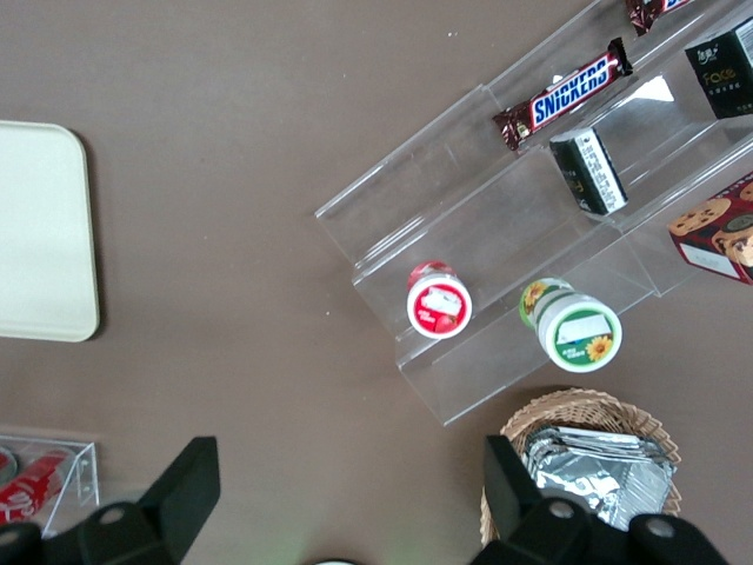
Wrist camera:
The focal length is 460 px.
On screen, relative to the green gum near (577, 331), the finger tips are lower.
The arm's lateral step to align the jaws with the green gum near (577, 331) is 14.7 cm right.
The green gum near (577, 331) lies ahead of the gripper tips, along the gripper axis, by 16.7 cm.
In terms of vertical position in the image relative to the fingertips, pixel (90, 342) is further up.
